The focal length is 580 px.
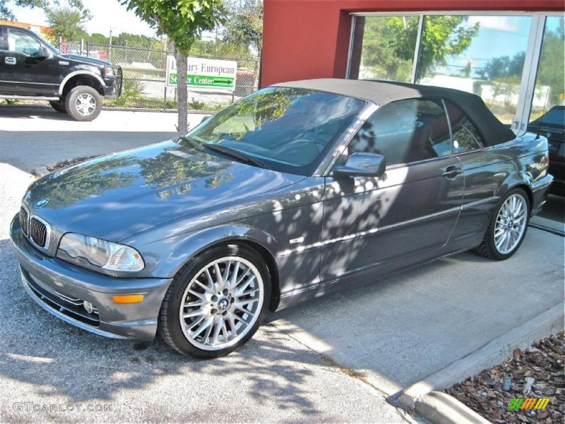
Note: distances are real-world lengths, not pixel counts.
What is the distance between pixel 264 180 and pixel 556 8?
4.88 metres

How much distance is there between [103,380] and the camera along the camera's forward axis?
319cm

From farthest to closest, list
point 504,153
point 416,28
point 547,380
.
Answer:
1. point 416,28
2. point 504,153
3. point 547,380

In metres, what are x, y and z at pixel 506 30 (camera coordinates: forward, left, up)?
(7.44, -2.90, 2.35)

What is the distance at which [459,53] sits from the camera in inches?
319

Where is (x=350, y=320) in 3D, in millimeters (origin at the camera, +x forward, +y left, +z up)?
(4180, -494, -787)

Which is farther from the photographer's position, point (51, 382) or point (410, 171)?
point (410, 171)

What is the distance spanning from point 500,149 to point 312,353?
2.74m

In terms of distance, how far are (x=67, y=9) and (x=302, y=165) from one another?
41.7 metres

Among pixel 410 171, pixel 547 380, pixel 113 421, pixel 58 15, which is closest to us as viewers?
pixel 113 421

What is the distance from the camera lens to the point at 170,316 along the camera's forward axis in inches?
128

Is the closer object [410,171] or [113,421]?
[113,421]

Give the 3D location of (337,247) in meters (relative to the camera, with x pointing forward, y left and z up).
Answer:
(3.97, -0.38, -0.24)

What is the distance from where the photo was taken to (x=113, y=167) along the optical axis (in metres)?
4.15

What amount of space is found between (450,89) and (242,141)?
2.02 m

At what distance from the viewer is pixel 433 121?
4723mm

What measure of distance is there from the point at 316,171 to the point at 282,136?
57cm

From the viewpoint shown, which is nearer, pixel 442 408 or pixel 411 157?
pixel 442 408

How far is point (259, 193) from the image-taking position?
3611 mm

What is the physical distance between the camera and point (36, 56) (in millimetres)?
12211

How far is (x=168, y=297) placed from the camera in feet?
10.6

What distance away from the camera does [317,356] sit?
3.69 m

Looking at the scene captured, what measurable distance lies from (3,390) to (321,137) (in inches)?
100
